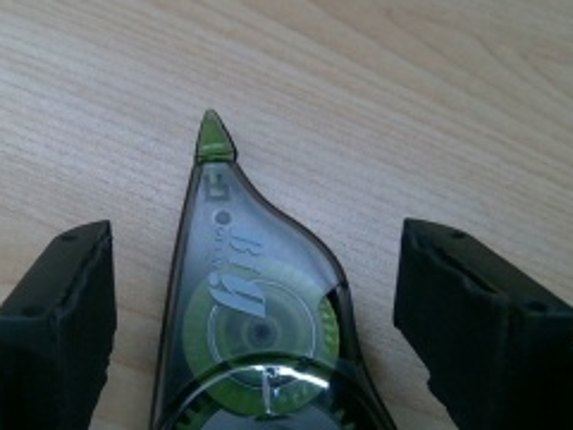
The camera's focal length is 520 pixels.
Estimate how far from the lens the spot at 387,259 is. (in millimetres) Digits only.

128

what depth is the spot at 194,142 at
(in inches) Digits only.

5.1

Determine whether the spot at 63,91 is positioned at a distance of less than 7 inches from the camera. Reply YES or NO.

YES

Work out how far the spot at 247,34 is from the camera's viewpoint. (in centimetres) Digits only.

14.4

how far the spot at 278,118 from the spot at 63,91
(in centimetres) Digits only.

5.6

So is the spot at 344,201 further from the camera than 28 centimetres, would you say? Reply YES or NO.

NO

